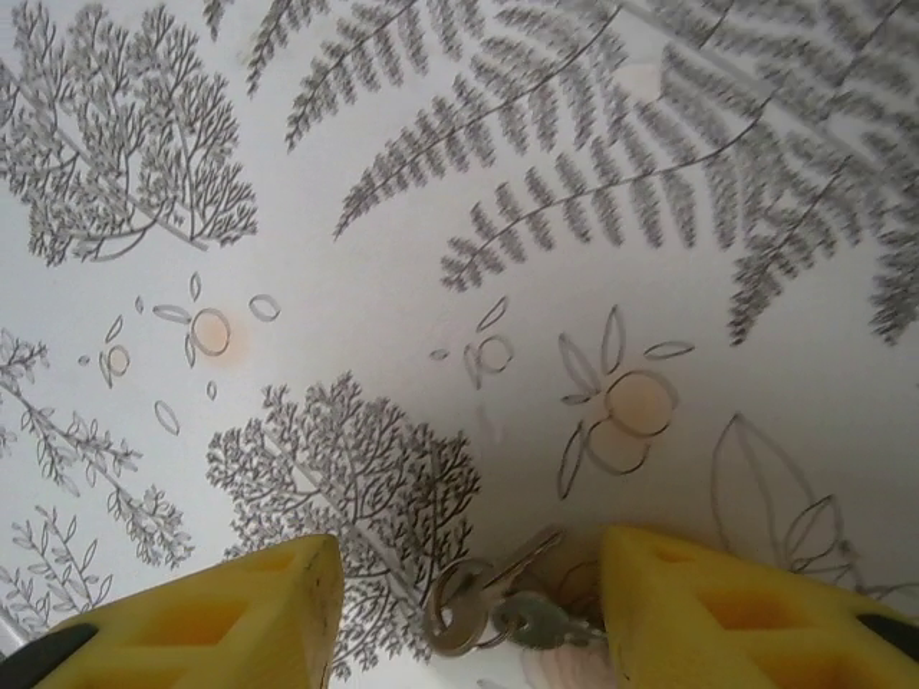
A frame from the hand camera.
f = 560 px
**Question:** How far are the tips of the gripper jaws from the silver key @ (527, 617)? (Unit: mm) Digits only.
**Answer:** 16

